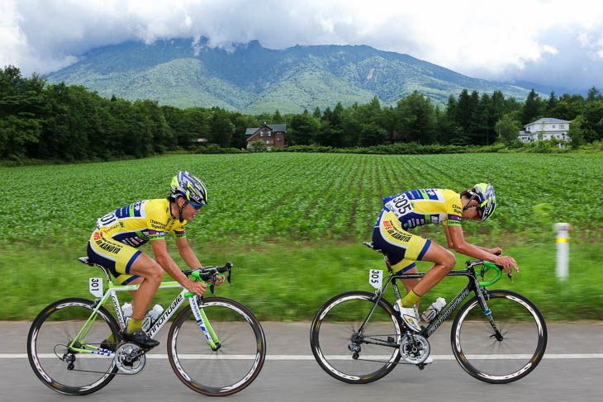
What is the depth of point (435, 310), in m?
4.14
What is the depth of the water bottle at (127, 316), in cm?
393.8
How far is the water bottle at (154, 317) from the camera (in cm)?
391.6
